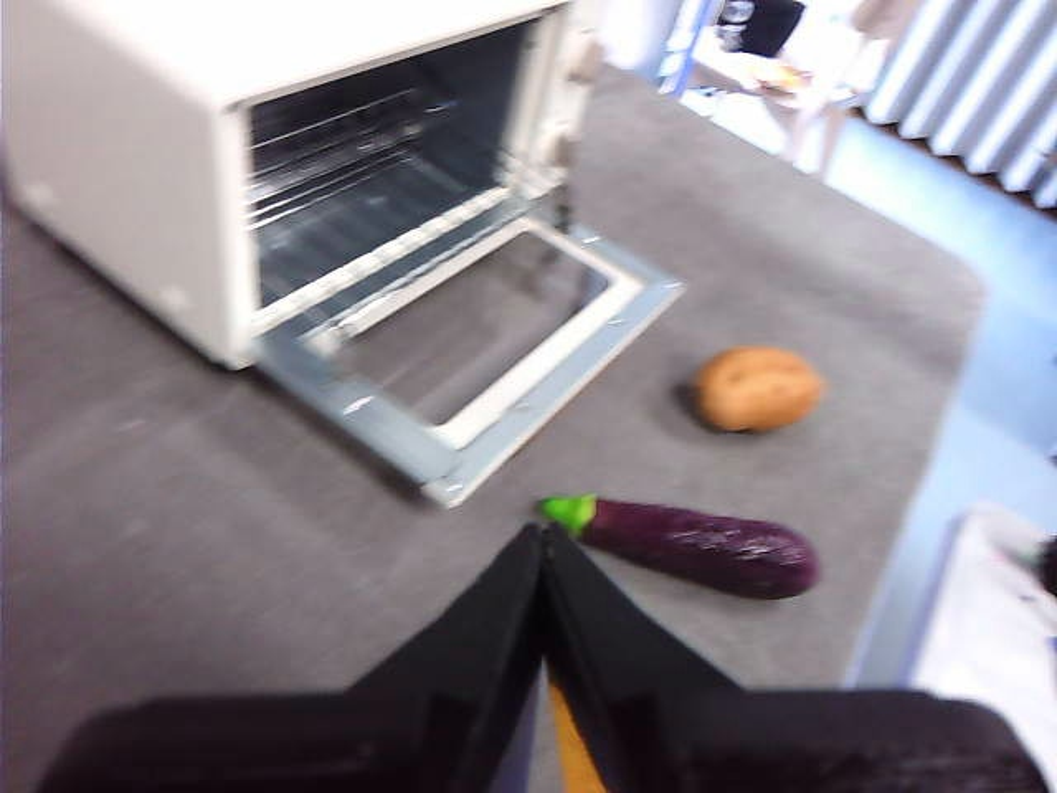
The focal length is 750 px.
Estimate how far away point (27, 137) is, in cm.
43.6
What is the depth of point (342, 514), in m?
0.434
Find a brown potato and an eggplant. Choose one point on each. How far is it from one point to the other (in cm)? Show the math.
Brown potato: at (757, 389), depth: about 52.6 cm
Eggplant: at (744, 557), depth: about 44.0 cm
Difference across the image: about 10.5 cm
Depth difference = 52.6 - 44.0 = 8.6 cm
Straight-line distance = sqrt(difference across the image^2 + depth difference^2) = sqrt(10.5^2 + 8.6^2) = 13.6 cm
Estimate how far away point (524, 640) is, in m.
0.101
